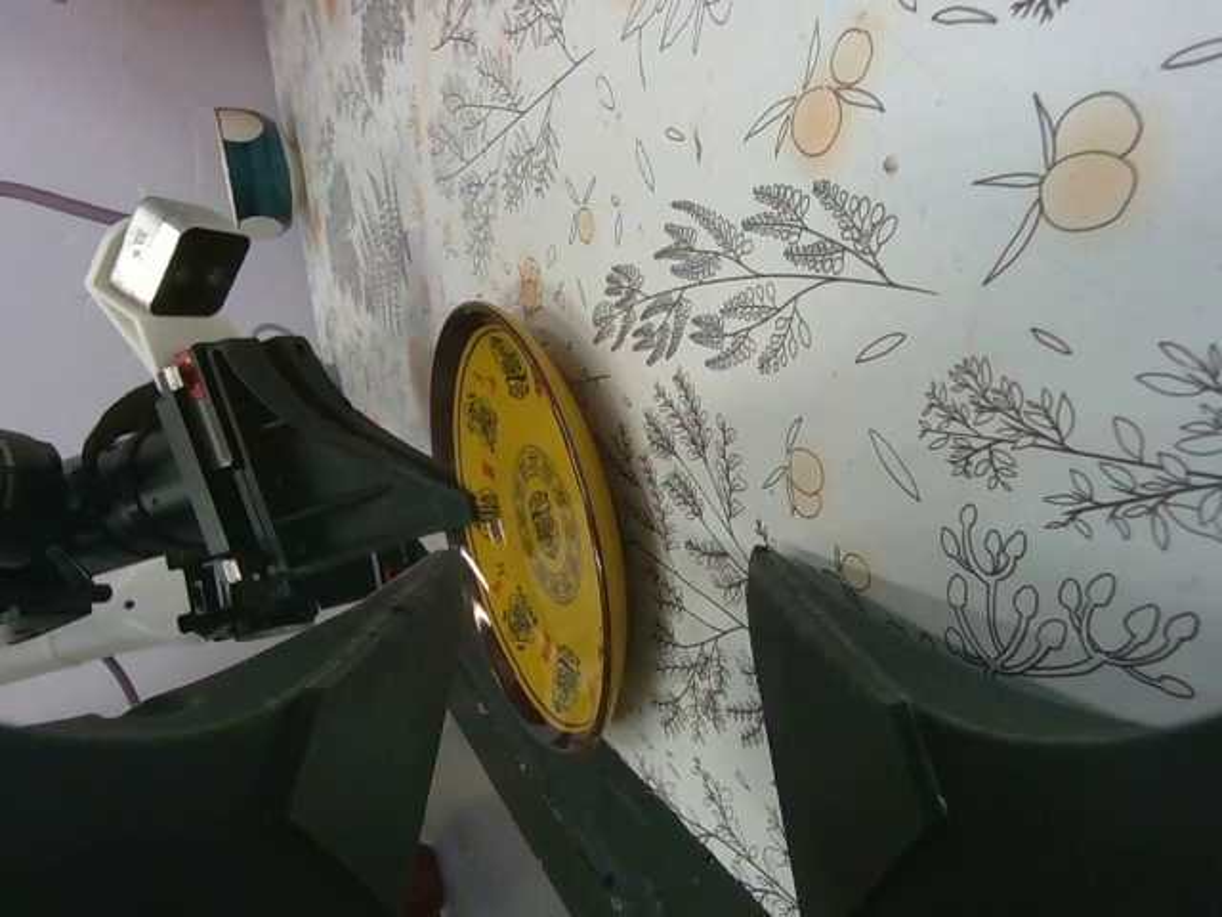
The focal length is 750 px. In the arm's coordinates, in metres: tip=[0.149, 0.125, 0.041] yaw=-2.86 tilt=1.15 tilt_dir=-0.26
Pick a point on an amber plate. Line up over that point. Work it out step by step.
Amber plate: at (510, 434)
Going straight down, the gripper lands at: (738, 529)
Gap right in the image ≈ -0.128 m
Gap up in the image ≈ -0.018 m (measured in the arm's xy plane; from this camera angle, the point appears above the landing spot)
Image right, in the arm's axes = (cos(yaw), sin(yaw)) = (cos(-2.86), sin(-2.86)) = (-0.961, -0.278)
Image up, in the arm's axes = (-sin(yaw), cos(yaw)) = (0.278, -0.961)
Move = gap right × image right + gap up × image up = -0.128 × (-0.961, -0.278) + (-0.018) × (0.278, -0.961) = (0.118, 0.053) m
Target = tip + move = (0.149, 0.125) + (0.118, 0.053) = (0.267, 0.178) m
Length of the move = √(0.118² + 0.053²) = 0.129 m
Lined up before moving (within 0.02 m)? 0.129 ≥ 0.02, so no
